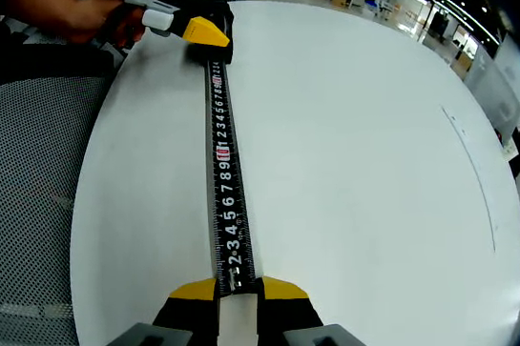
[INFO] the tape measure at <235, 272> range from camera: 10.9 centimetres.
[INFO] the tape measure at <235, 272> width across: 2.3 centimetres.
